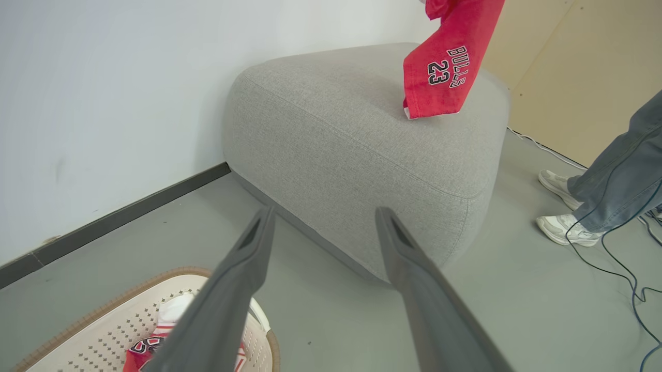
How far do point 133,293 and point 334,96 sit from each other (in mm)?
428

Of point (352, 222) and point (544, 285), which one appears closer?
point (352, 222)

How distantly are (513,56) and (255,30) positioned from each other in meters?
1.594

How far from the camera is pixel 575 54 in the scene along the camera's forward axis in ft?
4.246

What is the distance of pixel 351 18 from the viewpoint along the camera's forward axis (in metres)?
0.791

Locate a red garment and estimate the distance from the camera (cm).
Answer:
[445, 31], 38.7 cm

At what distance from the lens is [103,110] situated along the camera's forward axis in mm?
411

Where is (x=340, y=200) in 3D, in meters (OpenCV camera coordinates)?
(0.018, 0.038, 0.453)

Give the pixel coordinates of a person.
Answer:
(615, 165)

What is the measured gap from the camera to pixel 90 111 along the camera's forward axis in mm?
396

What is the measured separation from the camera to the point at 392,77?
0.575 m

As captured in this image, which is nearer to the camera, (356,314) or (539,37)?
(356,314)

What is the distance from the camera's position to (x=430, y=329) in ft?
0.198

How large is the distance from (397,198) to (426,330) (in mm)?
346

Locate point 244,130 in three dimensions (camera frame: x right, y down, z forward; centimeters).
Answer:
(-17.6, -10.1, 52.3)

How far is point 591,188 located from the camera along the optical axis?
923mm

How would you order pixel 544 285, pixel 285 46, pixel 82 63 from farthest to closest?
1. pixel 544 285
2. pixel 285 46
3. pixel 82 63

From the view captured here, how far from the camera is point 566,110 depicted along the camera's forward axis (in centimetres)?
142.7

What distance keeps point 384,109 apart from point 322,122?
11.4cm
